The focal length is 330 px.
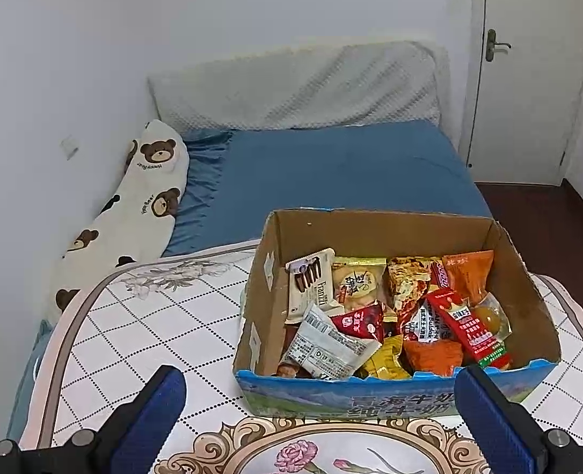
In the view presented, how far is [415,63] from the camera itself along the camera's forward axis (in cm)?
139.4

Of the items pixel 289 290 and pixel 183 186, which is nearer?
pixel 289 290

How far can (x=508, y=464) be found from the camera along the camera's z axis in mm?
57

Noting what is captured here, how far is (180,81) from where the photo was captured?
1.550 m

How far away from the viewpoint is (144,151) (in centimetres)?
136.5

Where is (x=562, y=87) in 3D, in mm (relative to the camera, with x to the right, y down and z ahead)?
(1572, -965, 1327)

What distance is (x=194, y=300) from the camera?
45.5cm

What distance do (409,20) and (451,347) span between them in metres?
1.596

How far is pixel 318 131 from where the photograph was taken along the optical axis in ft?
5.178

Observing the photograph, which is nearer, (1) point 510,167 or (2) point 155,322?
(2) point 155,322

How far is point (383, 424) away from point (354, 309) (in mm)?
147

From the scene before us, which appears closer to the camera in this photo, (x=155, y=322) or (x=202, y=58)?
(x=155, y=322)

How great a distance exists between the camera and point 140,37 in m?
1.402

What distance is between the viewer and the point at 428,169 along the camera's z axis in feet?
4.088

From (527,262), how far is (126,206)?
187.5cm

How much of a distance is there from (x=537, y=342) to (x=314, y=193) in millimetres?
987

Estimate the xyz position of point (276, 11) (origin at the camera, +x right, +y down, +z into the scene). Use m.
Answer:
(-0.097, -1.105, 1.341)

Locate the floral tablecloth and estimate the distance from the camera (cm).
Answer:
(145,326), 41.9 cm
